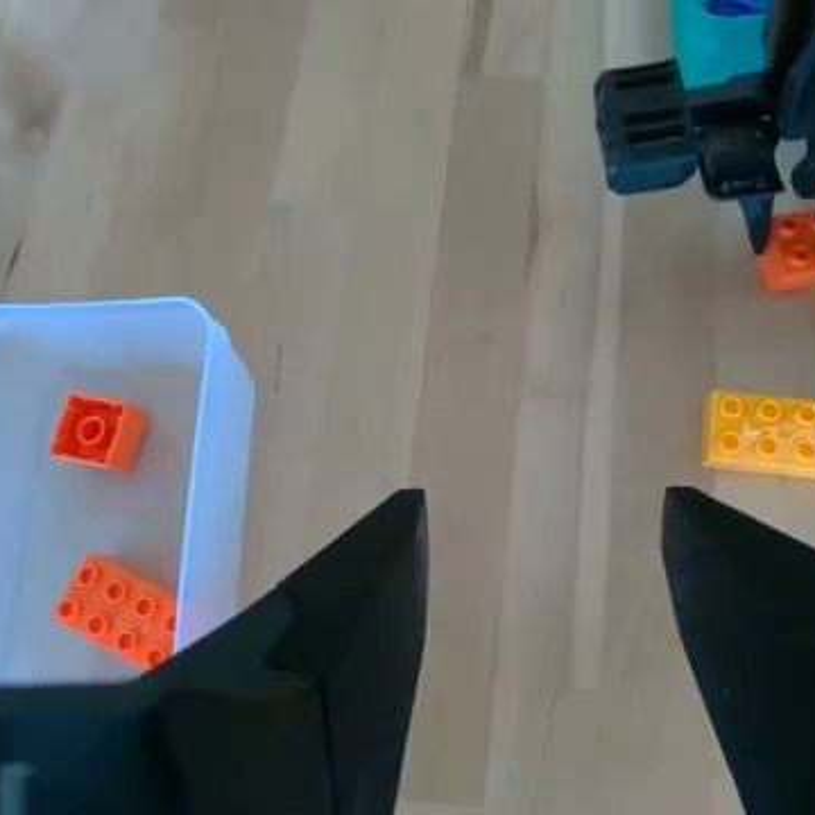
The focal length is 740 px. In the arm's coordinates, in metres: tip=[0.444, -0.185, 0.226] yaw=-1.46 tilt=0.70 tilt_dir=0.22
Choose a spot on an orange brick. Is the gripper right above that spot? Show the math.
Orange brick: at (804, 261)
Going straight down, the gripper lands at: (559, 619)
Error right in the image ≈ 0.119 m
Error up in the image ≈ 0.158 m
Image right, in the arm's axes = (cos(yaw), sin(yaw)) = (cos(-1.46), sin(-1.46)) = (0.111, -0.994)
Image up, in the arm's axes = (-sin(yaw), cos(yaw)) = (0.994, 0.111)
Move = error right × image right + error up × image up = 0.119 × (0.111, -0.994) + 0.158 × (0.994, 0.111) = (0.170, -0.101) m
Target = tip + move = (0.444, -0.185) + (0.170, -0.101) = (0.614, -0.286) m
Distance to move = √(0.170² + (-0.101)²) = 0.198 m
Lined up (within 0.02 m)? 0.198 ≥ 0.02, so no
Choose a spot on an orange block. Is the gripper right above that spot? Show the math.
Orange block: at (118, 610)
Going straight down, the gripper lands at: (559, 619)
Error right in the image ≈ -0.197 m
Error up in the image ≈ 0.004 m
Image right, in the arm's axes = (cos(yaw), sin(yaw)) = (cos(-1.46), sin(-1.46)) = (0.111, -0.994)
Image up, in the arm's axes = (-sin(yaw), cos(yaw)) = (0.994, 0.111)
Move = error right × image right + error up × image up = -0.197 × (0.111, -0.994) + 0.004 × (0.994, 0.111) = (-0.018, 0.196) m
Target = tip + move = (0.444, -0.185) + (-0.018, 0.196) = (0.426, 0.011) m
Distance to move = √((-0.018)² + 0.196²) = 0.197 m
Lined up (within 0.02 m)? 0.197 ≥ 0.02, so no
